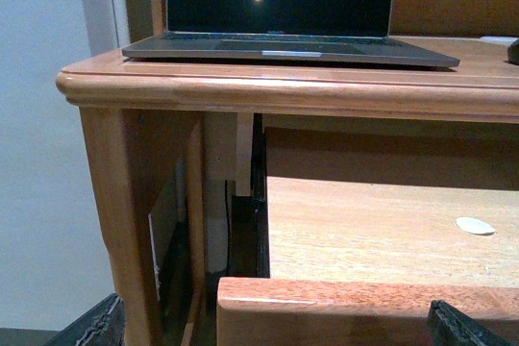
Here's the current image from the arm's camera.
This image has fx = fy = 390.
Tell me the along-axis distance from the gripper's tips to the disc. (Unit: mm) 164
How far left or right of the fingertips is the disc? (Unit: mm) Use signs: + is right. 161
